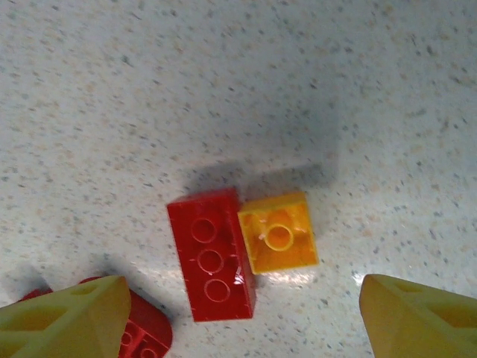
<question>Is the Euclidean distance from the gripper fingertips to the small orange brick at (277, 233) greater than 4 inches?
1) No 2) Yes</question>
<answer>1)</answer>
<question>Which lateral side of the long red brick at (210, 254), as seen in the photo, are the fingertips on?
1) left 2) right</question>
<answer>2)</answer>
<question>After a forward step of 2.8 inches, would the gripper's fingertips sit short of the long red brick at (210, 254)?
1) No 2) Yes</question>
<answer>1)</answer>
